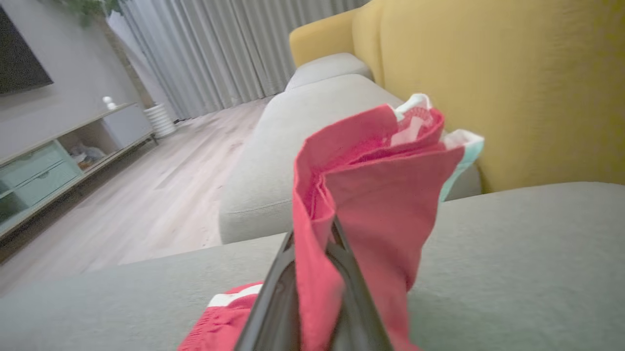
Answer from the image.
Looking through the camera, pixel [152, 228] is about 1.205 m away.
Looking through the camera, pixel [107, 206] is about 1.610 m away.
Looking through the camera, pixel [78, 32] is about 2.289 m away.
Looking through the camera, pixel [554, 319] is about 0.169 m away.
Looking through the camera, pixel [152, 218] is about 1.293 m away.
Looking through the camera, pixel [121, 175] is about 2.111 m away.
